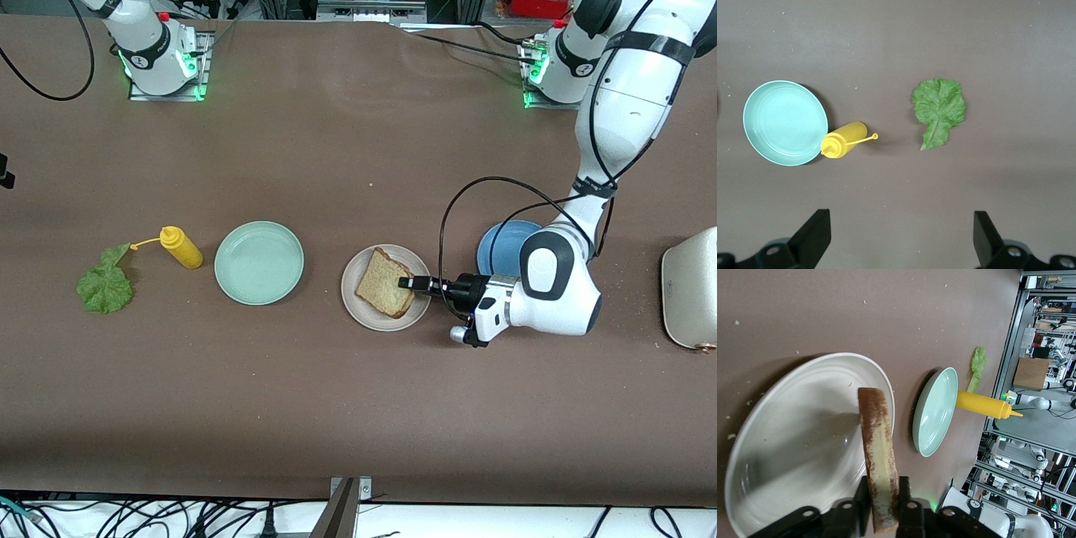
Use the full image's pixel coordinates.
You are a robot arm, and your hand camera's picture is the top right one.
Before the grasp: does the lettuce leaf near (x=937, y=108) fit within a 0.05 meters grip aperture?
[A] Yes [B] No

[B]

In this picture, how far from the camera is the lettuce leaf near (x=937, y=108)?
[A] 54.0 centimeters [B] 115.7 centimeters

[A]

